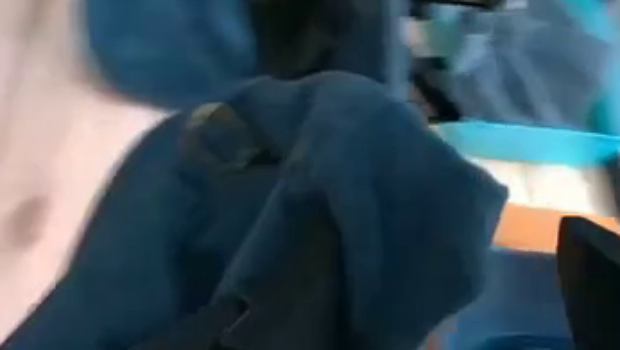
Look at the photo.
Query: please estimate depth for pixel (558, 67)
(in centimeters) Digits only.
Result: 53.3
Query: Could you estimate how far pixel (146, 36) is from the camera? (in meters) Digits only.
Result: 0.439
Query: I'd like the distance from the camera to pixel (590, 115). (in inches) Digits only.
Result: 20.8
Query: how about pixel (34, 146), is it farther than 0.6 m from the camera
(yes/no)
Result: No
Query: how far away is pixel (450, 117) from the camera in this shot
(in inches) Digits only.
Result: 11.9
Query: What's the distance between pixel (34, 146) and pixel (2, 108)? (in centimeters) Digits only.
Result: 3.7
